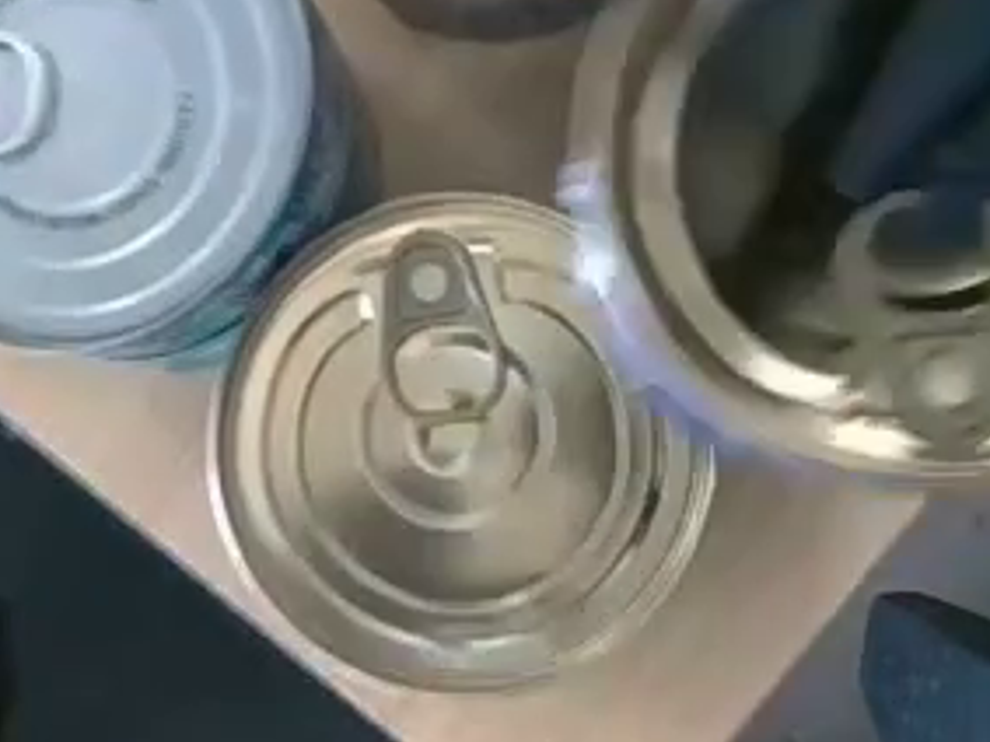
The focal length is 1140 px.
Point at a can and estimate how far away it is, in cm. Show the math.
Position in the image: (460, 488)
Edges: (316, 246), (568, 666)
Span in the image = sqrt((568 - 316)**2 + (666 - 246)**2) = 490 px
True span ~ 8.1 cm
Distance from the camera = focal length * true span / span in the image = 1140 * 8.1 / 490 = 18.8 cm
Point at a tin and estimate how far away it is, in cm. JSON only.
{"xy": [928, 358], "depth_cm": 12.5}
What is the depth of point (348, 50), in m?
0.238
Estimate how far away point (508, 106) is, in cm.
23.0
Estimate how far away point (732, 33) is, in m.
0.127
